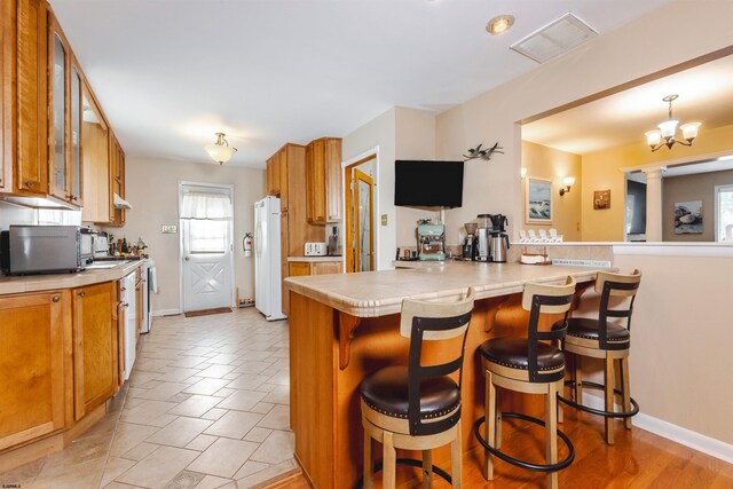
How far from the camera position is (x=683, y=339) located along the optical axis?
1.92 meters

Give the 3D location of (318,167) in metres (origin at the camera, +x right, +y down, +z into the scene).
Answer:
(-0.69, -1.12, 4.60)

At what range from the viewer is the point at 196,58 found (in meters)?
2.49

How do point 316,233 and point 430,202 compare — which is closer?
point 430,202

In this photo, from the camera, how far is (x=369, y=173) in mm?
5199

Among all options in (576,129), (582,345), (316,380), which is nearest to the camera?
(316,380)

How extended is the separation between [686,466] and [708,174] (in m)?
5.52

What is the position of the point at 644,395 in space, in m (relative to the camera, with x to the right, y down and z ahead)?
(1.81, 0.99, 2.06)

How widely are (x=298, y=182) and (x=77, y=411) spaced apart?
360 centimetres

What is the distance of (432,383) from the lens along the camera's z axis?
120 centimetres

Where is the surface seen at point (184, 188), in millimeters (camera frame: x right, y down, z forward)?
(-3232, -999, 5633)

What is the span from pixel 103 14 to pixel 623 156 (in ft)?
20.6

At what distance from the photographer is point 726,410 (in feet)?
5.74

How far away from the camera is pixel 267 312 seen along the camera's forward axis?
16.1 ft

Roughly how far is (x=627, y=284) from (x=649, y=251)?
1.58ft

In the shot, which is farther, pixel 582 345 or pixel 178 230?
pixel 178 230

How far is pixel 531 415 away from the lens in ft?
6.91

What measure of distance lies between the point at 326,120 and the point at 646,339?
142 inches

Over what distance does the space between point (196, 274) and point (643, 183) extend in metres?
8.10

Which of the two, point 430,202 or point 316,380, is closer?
point 316,380

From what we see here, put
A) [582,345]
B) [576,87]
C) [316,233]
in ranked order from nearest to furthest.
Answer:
[582,345]
[576,87]
[316,233]

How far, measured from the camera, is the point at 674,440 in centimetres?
192

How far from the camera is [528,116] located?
2.71 m
